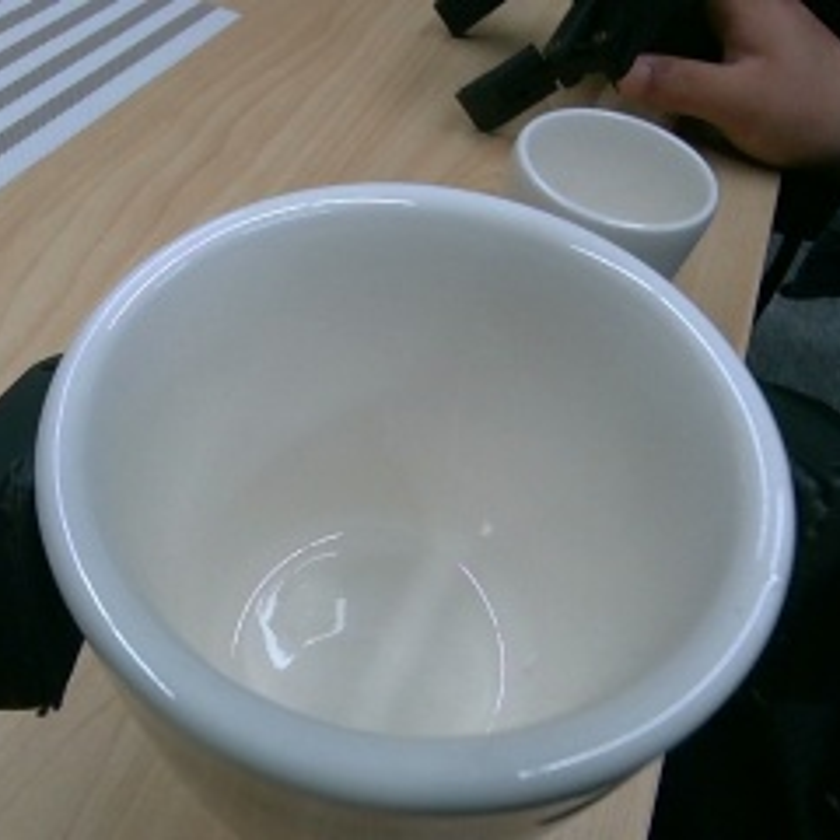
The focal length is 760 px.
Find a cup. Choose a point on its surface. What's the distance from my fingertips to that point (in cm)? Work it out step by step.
Where the fingertips would meet: at (366, 387), depth ≈ 10.8 cm
Cup: at (607, 169), depth ≈ 24.2 cm
Ahead = object depth - fingertip depth = 24.2 - 10.8 = 13.4 cm
Right of the fingertips ≈ 8.3 cm
Down from the fingertips ≈ -7.6 cm
Total distance = √(ahead² + right² + down²) = √(13.4² + 8.3² + (-7.6)²) = 17.5 cm
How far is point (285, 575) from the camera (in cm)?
12.4
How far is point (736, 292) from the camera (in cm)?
30.6
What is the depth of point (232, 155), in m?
0.326
